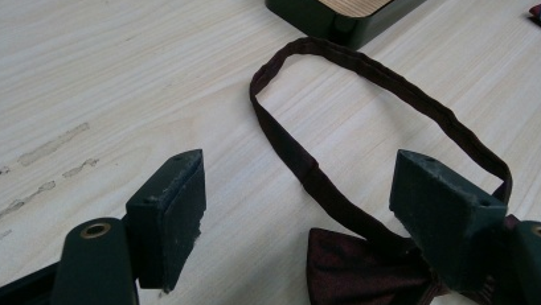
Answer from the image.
Which of these is closer to the viewer: the spot at (393, 90) or the spot at (364, 221)? Answer: the spot at (364, 221)
How far from the camera would you say the spot at (57, 44) is in inches? Answer: 8.0 inches
how far between the spot at (429, 251) and the spot at (393, 90)
Answer in inches. Answer: 5.5 inches
dist the spot at (103, 118) to the spot at (220, 206) in inches? Answer: 3.6 inches
Tell me the distance between the spot at (57, 44) and the spot at (364, 221). Answer in inches. Answer: 9.3 inches
If I'm looking through this camera, how far away is the spot at (220, 206) in inches? Answer: 5.9 inches
Which is farther away in this picture, the spot at (429, 271) or the spot at (103, 118)? Answer: the spot at (103, 118)
